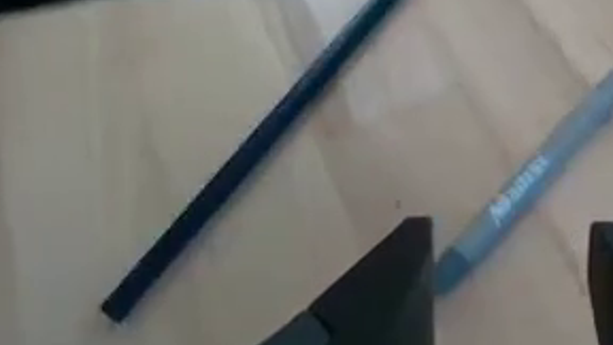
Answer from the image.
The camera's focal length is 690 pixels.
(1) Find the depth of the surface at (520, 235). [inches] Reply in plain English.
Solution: I'd estimate 6.8 in.
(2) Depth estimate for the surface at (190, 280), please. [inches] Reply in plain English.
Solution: It's about 7.6 in away.
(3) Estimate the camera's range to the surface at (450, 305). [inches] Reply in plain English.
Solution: Looks like 6.7 in.
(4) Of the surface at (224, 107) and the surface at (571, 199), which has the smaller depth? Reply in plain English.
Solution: The surface at (571, 199) is closer to the camera.
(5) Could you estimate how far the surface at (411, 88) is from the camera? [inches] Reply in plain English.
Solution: The depth is 7.9 in.
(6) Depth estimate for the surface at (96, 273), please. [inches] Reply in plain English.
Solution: The camera is 7.9 in from the surface at (96, 273).
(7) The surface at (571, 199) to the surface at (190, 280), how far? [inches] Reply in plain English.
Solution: About 4.0 in apart.
